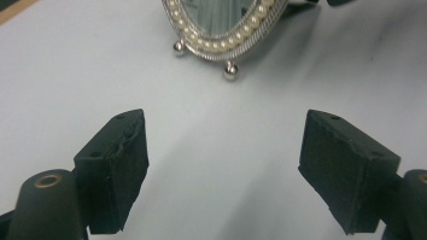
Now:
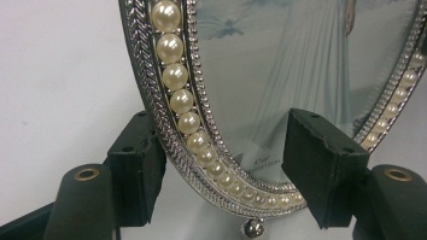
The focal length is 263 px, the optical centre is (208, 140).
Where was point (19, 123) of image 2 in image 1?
[94, 37]
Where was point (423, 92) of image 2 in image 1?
out of view
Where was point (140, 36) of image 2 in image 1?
out of view
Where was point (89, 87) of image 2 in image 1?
[134, 15]
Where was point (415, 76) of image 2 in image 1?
out of view
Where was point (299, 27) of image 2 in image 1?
out of view
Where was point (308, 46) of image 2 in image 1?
out of view
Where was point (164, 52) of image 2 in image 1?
out of view
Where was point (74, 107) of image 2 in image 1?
[124, 26]
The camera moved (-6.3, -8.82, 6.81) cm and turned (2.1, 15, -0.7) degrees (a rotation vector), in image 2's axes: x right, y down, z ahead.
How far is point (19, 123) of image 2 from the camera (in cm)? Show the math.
Match in image 1: (94, 37)
Lens distortion: small
With the camera's turn undone = (94, 37) rotated by (-2.1, -15, 0.7) degrees = (4, 30)
Parallax in y = 30 - 123 = -93 px
Pixels from centre = 30 - 140 = -110 px
Depth = (focal length * move down - pixels from centre * move ahead) / parallax = (263 * (-8.82) - (-110) * 6.81) / (-93) = (-2319.66 - (-749.1)) / (-93) = -1570.56 / (-93) = 16.9 cm
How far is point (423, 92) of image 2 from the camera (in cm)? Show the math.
Match in image 1: out of view, so can't triangulate
Estimated depth: about 20.5 cm
